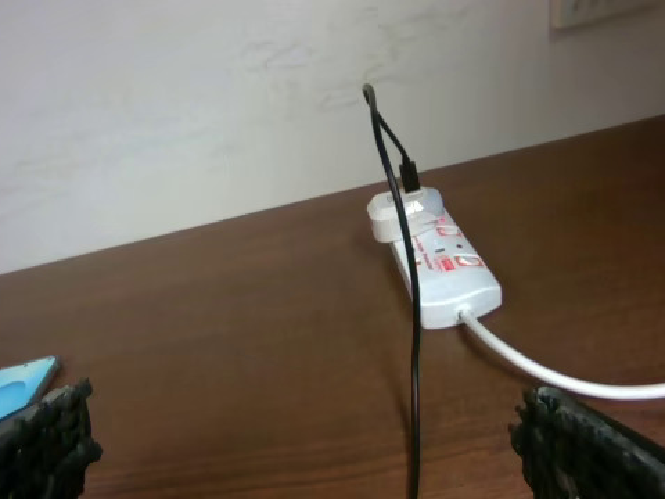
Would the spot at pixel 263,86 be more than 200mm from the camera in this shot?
yes
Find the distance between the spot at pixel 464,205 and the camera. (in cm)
51.2cm
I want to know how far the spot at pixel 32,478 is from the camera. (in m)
0.074m
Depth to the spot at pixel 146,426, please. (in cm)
32.5cm
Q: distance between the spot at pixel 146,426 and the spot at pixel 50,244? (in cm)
42.6cm
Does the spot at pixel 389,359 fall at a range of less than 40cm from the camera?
yes
